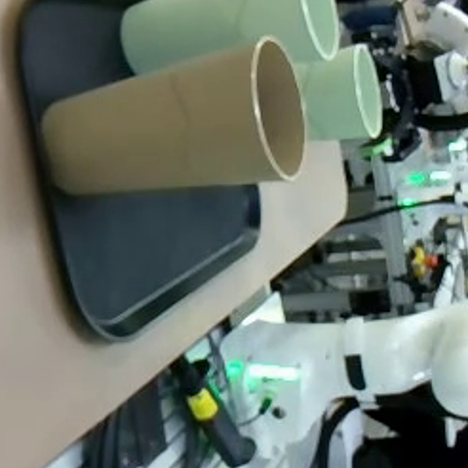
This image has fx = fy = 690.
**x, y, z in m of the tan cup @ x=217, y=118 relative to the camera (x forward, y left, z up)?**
(0.374, 0.017, 0.076)

